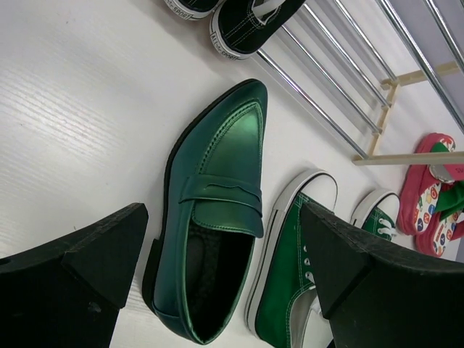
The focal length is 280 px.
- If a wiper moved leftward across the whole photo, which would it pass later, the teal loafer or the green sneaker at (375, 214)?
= the teal loafer
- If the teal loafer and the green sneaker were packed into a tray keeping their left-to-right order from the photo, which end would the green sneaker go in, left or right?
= right
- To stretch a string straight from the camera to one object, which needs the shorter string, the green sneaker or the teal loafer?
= the teal loafer
